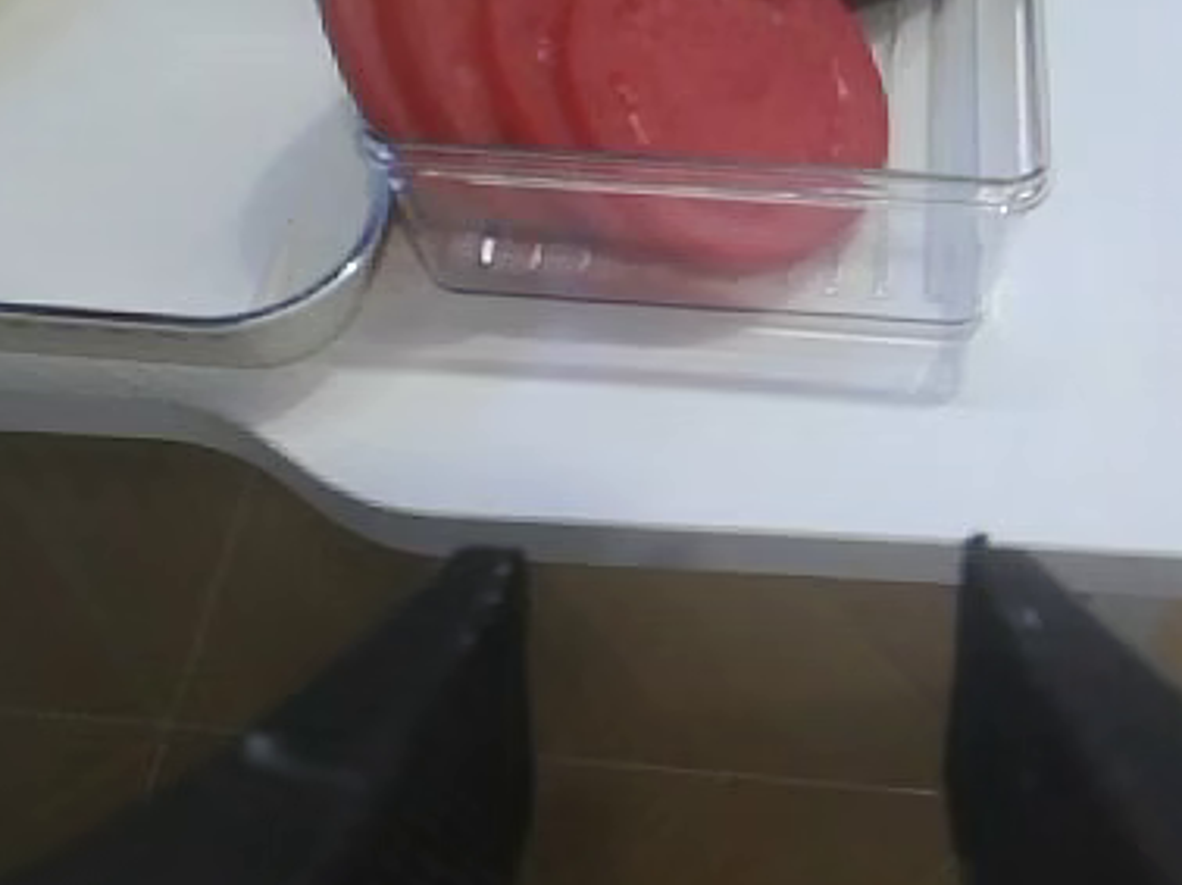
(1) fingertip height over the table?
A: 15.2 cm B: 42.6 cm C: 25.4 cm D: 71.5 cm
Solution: A
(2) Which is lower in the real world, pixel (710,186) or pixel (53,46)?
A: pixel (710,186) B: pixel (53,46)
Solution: B
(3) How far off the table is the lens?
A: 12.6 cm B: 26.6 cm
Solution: B
